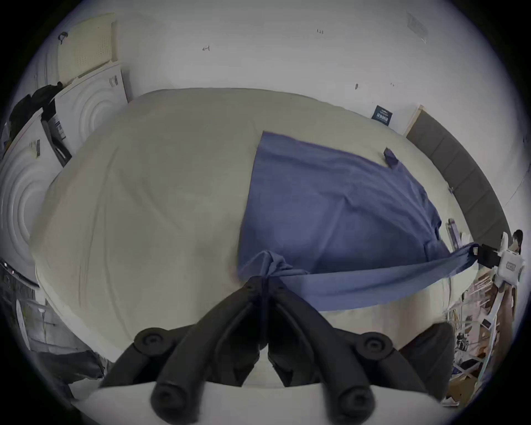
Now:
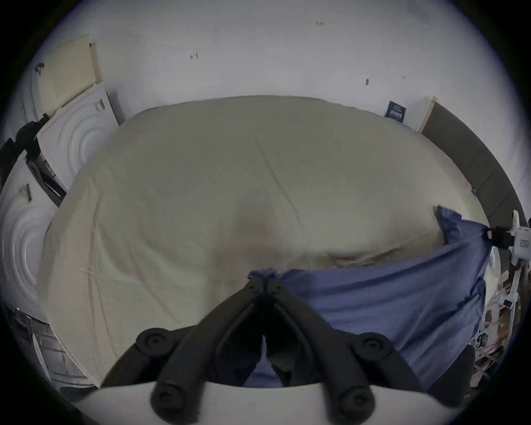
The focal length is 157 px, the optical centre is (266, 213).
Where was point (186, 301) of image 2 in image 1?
[186, 211]
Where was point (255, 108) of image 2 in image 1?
[252, 99]
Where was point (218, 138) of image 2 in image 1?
[220, 116]
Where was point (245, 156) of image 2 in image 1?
[241, 129]
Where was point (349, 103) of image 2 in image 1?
[338, 104]
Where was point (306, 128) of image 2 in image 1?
[292, 117]
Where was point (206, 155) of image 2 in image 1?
[210, 126]
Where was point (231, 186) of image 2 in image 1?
[228, 145]
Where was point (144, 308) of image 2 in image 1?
[148, 221]
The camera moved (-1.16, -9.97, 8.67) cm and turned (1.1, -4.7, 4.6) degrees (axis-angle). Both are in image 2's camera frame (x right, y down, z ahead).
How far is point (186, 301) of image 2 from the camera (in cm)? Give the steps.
In image 1: (186, 211)
Lens distortion: too large to triangulate
Depth by eye ≈ 16.2 cm
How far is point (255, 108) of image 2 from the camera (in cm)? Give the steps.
In image 1: (252, 99)
Lens distortion: too large to triangulate
Depth by eye ≈ 51.5 cm
